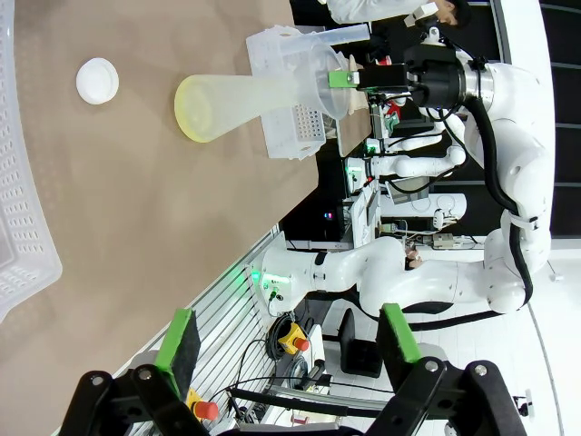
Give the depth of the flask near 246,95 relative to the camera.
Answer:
0.40 metres
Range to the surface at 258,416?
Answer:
0.84 metres
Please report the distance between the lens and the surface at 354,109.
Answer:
2.09 metres
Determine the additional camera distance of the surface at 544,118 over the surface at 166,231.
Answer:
3.11 metres
